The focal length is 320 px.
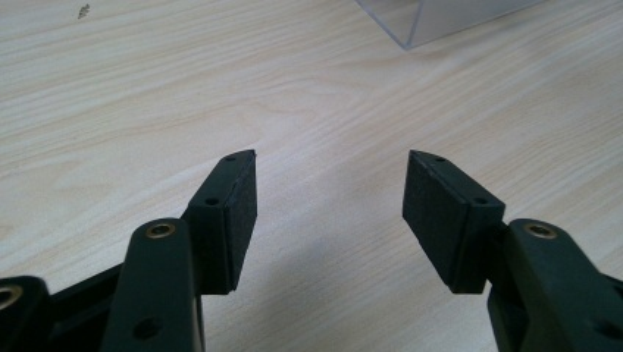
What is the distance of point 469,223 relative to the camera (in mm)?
76

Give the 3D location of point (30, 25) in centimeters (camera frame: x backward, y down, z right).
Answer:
(-20.1, -9.6, -17.8)

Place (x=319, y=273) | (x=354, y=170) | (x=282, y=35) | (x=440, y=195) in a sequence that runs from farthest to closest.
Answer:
(x=282, y=35), (x=354, y=170), (x=319, y=273), (x=440, y=195)

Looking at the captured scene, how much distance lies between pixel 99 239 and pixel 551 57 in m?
0.269

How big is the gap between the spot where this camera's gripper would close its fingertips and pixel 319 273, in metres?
0.049

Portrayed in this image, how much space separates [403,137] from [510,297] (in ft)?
0.346

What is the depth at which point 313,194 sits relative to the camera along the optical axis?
14.7 cm

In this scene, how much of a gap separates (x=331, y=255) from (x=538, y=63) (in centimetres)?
17.9

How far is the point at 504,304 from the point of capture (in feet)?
0.232

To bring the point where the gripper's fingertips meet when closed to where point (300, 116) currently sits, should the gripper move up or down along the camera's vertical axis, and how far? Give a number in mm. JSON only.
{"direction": "up", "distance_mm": 27}

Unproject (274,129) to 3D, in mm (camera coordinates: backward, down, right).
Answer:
(-165, -24, -19)

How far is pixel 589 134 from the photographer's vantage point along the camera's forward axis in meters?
0.169

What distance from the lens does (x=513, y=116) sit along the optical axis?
0.569 feet

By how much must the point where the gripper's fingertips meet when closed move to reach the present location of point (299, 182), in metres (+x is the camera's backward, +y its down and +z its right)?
(-0.042, 0.008, -0.011)

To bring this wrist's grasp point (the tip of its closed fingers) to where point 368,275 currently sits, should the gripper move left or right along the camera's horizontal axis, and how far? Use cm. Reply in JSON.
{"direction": "right", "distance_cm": 1.8}

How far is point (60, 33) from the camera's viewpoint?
19.8 centimetres

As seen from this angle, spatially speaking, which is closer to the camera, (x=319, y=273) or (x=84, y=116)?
(x=319, y=273)

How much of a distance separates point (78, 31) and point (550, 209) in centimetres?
28.4

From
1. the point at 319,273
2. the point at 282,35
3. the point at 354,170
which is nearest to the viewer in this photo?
the point at 319,273

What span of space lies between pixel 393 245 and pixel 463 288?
5.3 cm

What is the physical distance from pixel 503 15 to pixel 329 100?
147 millimetres

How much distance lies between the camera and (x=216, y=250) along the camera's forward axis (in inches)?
3.02

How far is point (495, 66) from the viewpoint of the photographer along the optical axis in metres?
0.193

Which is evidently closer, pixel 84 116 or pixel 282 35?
pixel 84 116

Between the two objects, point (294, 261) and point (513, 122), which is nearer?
point (294, 261)

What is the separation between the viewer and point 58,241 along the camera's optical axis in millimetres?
133

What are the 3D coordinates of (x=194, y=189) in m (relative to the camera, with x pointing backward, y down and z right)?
(-0.146, 0.006, -0.054)
